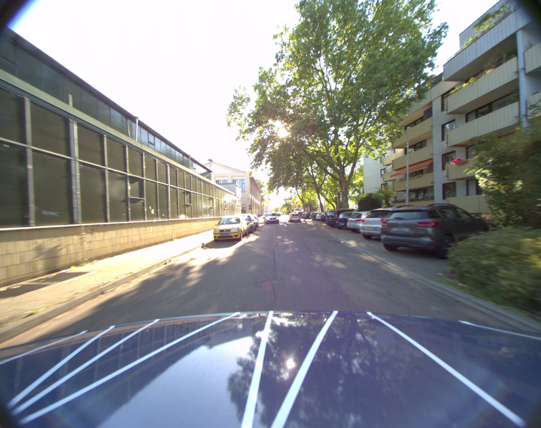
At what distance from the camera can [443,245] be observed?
561cm

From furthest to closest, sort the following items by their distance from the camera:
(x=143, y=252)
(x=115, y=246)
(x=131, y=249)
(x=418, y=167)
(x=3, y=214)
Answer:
(x=418, y=167) > (x=143, y=252) > (x=131, y=249) > (x=115, y=246) > (x=3, y=214)

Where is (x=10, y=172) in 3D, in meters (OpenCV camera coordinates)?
(-5.84, -0.98, 4.24)

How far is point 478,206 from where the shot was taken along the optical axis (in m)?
13.8

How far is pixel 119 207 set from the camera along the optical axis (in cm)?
720

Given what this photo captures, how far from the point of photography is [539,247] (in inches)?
158

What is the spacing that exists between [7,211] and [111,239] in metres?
2.69

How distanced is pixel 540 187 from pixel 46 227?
53.9 ft

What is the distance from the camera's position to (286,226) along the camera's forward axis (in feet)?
71.0

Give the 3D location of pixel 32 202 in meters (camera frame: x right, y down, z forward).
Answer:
(-5.81, -0.33, 4.62)

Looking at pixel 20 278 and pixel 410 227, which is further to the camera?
pixel 410 227

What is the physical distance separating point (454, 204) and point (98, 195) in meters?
22.4

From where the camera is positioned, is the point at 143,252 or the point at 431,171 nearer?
the point at 143,252

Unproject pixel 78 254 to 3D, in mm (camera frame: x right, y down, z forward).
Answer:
(-5626, 1100, 5546)

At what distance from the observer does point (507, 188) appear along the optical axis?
8281 millimetres

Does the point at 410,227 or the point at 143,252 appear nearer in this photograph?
the point at 410,227

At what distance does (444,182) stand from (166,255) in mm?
23271

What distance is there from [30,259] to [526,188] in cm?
1640

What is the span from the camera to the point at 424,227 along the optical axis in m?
5.68

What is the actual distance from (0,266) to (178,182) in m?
8.37

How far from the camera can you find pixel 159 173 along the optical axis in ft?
32.2

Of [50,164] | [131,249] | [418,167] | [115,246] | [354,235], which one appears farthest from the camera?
[418,167]

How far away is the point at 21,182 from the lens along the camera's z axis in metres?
4.45
